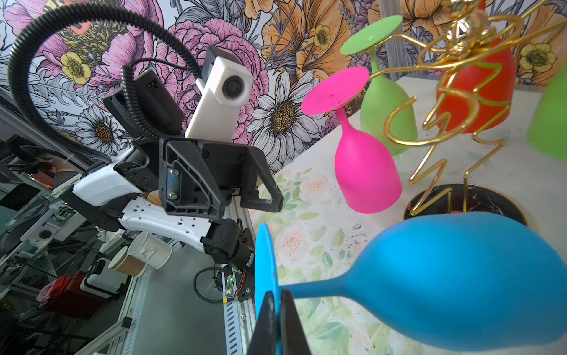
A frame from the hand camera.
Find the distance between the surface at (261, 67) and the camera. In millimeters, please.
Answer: Its depth is about 611 millimeters.
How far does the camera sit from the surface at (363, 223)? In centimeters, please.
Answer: Close to 43.9 centimeters.
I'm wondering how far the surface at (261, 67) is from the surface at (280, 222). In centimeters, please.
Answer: Estimated: 44.8 centimeters.
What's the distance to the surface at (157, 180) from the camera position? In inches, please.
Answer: Roughly 11.0 inches.
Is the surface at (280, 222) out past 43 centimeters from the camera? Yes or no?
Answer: Yes
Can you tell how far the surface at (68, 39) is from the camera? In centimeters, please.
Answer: I'd estimate 46.7 centimeters.
